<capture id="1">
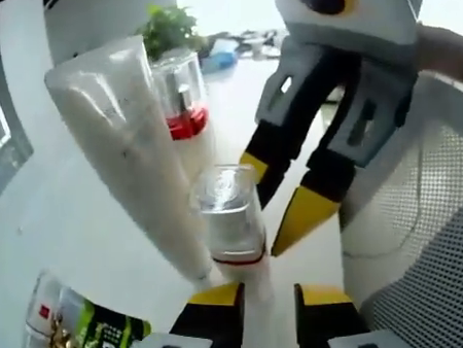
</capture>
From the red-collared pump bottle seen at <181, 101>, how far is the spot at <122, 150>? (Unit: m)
0.060
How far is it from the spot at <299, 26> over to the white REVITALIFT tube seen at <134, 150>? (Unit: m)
0.102
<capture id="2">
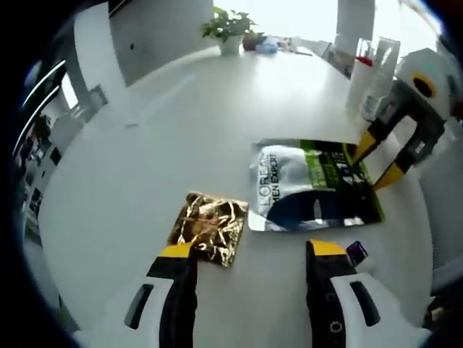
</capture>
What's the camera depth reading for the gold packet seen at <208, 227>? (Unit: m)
0.130
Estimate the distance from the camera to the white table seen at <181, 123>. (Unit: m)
0.237
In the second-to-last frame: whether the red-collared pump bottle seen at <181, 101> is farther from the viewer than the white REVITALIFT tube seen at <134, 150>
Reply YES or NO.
YES.
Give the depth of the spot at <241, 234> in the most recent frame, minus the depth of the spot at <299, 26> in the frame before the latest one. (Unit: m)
0.035
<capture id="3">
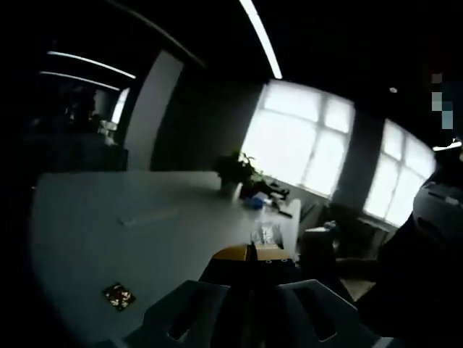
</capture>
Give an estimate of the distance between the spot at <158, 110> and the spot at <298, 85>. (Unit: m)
2.531
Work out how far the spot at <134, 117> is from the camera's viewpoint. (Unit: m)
1.832
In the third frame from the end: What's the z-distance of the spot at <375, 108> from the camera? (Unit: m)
0.085
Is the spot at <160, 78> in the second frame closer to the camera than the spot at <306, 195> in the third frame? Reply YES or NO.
YES.
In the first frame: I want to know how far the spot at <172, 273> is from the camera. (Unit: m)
0.188
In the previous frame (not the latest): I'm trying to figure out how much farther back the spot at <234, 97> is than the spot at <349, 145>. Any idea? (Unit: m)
0.099
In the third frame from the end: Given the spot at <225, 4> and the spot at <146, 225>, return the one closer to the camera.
spot at <146, 225>
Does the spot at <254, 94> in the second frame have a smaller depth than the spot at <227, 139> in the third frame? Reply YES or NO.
YES.
